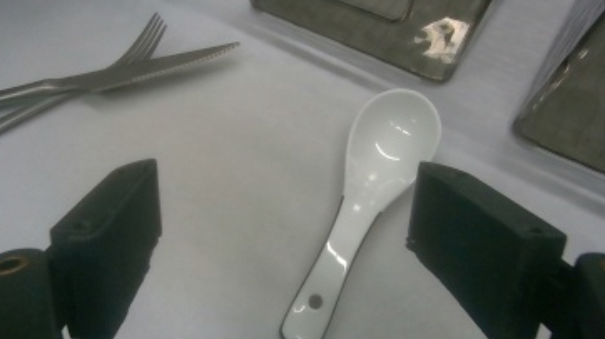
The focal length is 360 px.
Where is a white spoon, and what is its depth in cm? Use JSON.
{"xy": [365, 207], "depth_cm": 16.8}
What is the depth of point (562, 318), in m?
0.06
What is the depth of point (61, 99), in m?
0.23
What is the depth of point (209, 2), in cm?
28.1
